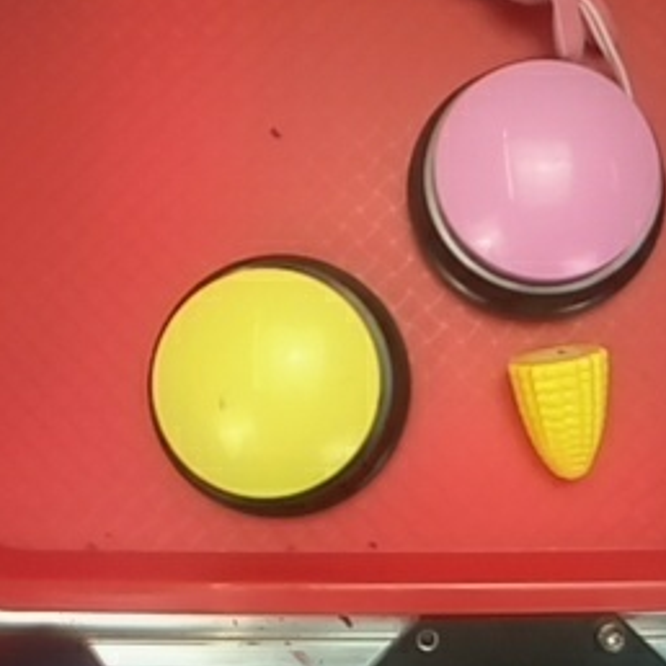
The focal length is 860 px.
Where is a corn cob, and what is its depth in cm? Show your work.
Location: (558, 409)
Edges: (558, 347), (558, 478)
Size in pixels = 478 - 347 = 131 px
True size ~ 4.3 cm
Distance from the camera = focal length * true size / size in pixels = 860 * 4.3 / 131 = 28.2 cm
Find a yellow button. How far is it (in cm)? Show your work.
Location: (272, 385)
Edges: (151, 383), (385, 383)
Size in pixels = 385 - 151 = 234 px
True size ~ 7.2 cm
Distance from the camera = focal length * true size / size in pixels = 860 * 7.2 / 234 = 26.5 cm
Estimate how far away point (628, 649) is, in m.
0.280
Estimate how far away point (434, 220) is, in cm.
27.3
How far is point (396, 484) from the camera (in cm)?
29.3
